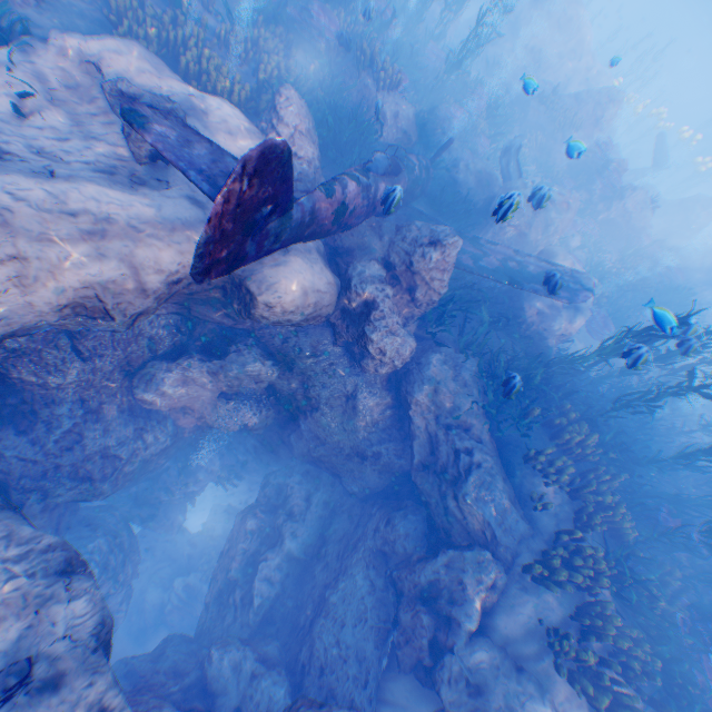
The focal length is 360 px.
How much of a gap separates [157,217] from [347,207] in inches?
135

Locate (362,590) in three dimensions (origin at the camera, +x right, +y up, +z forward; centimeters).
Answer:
(15, -577, 877)

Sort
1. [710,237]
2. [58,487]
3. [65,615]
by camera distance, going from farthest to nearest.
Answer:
[710,237], [58,487], [65,615]

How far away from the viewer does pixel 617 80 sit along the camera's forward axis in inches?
1042

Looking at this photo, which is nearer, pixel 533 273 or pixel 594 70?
pixel 533 273

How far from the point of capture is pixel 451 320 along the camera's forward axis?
1015 cm

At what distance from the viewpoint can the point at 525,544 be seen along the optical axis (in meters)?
7.87

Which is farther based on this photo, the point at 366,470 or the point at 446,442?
the point at 366,470

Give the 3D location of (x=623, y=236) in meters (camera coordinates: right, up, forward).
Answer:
(14.21, 6.35, 18.91)

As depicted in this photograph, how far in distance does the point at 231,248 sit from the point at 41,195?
9.76 ft

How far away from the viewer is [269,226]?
5082mm

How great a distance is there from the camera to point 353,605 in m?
8.56

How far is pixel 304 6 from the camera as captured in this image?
12.7 metres

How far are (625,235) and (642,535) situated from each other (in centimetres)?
1480

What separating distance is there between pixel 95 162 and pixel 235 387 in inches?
207

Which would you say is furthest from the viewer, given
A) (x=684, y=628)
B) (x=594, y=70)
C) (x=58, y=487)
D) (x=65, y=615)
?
(x=594, y=70)

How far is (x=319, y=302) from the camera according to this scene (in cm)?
724

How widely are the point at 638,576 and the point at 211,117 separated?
14.0 m

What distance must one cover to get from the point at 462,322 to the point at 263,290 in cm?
637

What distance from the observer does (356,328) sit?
762 centimetres

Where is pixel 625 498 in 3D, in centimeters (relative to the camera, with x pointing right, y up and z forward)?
(754, -400, 995)

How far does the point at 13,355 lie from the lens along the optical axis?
6.43m

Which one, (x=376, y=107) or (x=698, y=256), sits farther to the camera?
(x=698, y=256)
